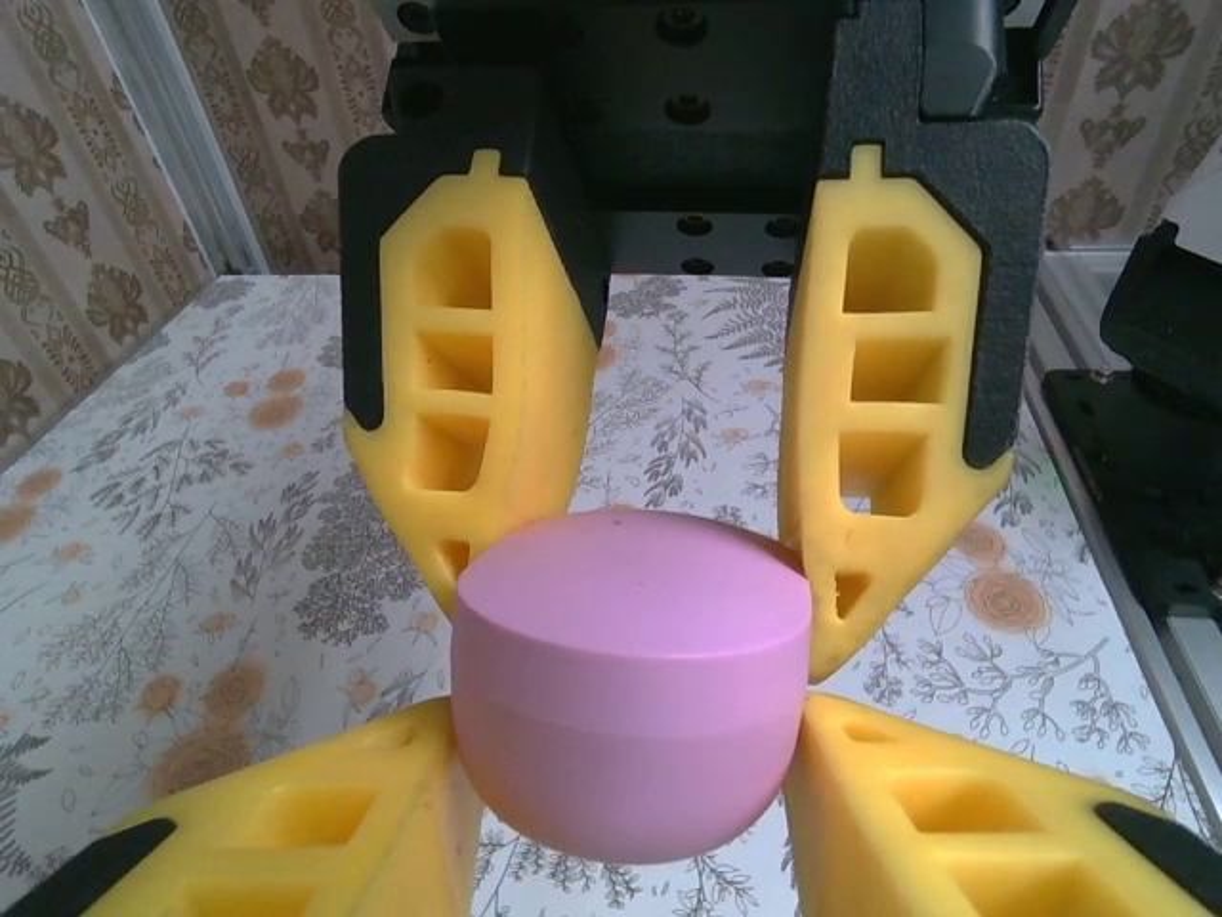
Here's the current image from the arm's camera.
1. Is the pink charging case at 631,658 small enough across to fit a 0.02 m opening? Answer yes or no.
no
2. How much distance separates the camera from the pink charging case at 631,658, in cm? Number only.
6.7
